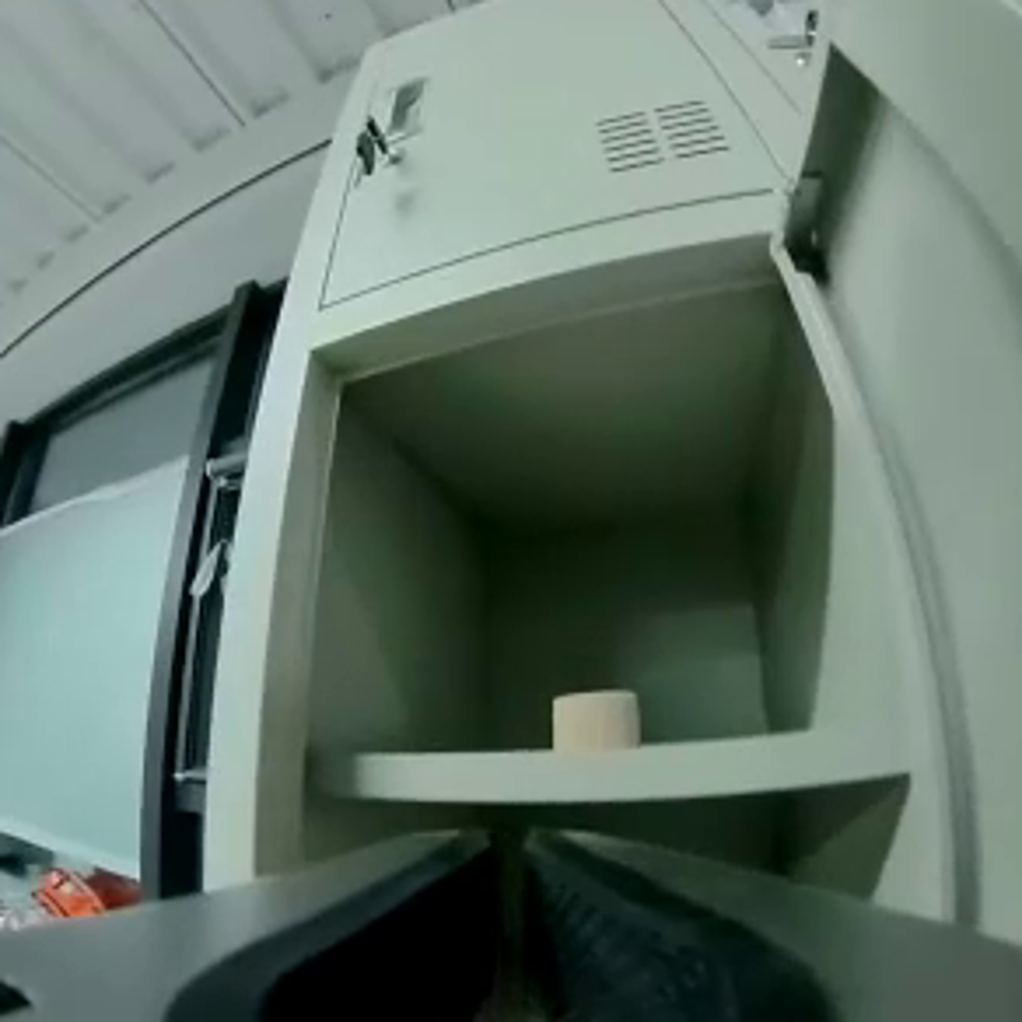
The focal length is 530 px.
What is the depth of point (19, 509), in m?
1.962
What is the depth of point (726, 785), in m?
0.195
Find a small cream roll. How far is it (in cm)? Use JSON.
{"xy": [593, 715], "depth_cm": 23.6}
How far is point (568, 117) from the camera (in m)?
0.267
